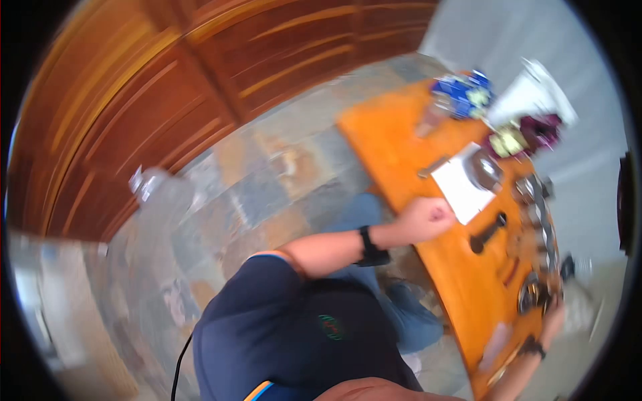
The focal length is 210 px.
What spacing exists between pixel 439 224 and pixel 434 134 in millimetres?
227

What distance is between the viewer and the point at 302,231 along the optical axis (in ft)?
3.707

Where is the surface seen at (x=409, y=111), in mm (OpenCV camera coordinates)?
(219, -224, 434)

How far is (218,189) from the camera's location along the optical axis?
3.813ft

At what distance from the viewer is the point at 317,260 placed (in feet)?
1.212

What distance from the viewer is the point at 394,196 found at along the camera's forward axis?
0.415 m

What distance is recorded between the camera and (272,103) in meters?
1.220

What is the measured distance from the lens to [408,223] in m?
0.348

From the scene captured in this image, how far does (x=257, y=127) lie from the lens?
3.913 feet

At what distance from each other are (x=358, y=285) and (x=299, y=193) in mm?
764

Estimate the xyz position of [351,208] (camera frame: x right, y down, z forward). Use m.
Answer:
(0.137, 0.025, 0.904)

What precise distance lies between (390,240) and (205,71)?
3.661ft

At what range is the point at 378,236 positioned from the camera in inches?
13.94

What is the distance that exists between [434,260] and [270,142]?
110.8cm

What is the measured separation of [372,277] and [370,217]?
318 mm

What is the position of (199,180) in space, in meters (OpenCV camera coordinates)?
(-0.769, -0.146, 1.151)

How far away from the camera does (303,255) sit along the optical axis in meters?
0.367

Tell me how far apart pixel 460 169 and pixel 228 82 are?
116.2cm
